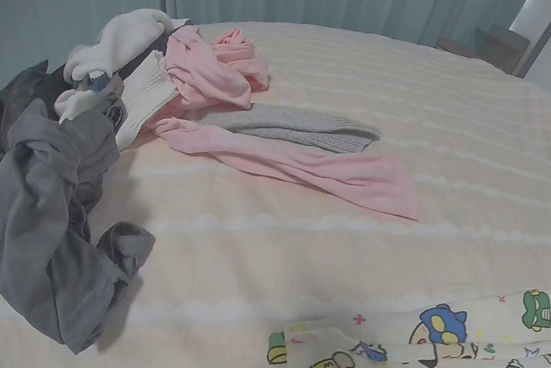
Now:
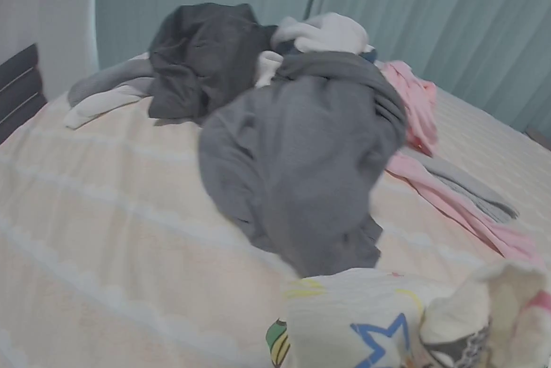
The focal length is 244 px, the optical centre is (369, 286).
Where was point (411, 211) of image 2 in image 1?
[199, 191]
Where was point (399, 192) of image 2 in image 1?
[189, 174]
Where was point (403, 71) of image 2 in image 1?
[184, 35]
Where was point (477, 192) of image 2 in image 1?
[310, 127]
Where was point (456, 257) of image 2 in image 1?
[252, 226]
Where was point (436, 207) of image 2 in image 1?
[238, 170]
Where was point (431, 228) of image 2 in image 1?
[222, 201]
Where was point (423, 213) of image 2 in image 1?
[217, 186]
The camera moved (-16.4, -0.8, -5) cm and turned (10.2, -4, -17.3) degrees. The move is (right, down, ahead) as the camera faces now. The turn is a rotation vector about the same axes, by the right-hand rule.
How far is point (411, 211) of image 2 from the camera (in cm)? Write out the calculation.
Match in image 1: (199, 191)
Lens distortion: too large to triangulate
Depth ≈ 26.9 cm
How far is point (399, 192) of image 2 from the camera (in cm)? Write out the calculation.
Match in image 1: (189, 174)
Lens distortion: too large to triangulate
Depth ≈ 28.0 cm
